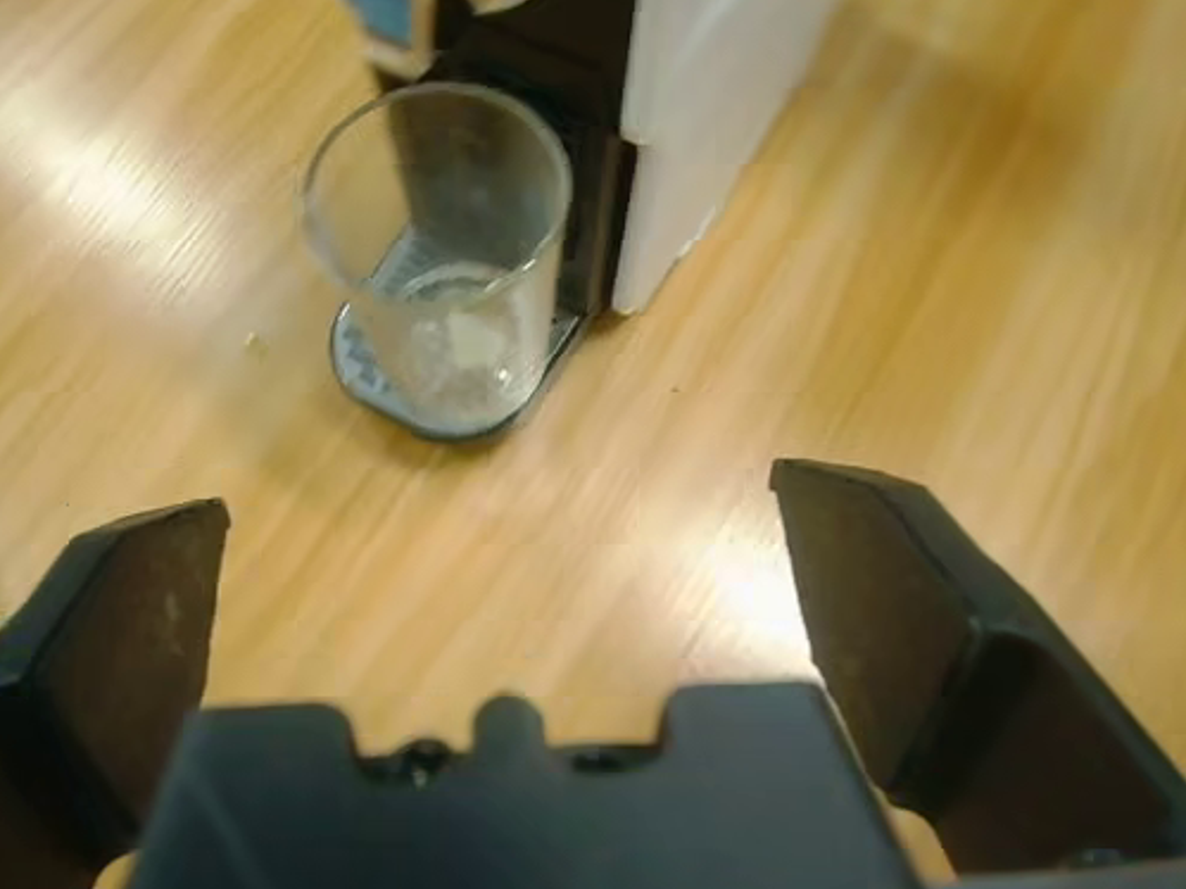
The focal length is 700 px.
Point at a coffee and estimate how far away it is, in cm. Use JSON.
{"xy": [457, 348], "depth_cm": 21.2}
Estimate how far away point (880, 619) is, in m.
0.09
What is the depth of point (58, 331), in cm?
30.8
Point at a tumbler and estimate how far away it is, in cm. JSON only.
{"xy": [436, 236], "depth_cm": 27.4}
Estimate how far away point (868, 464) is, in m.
0.28
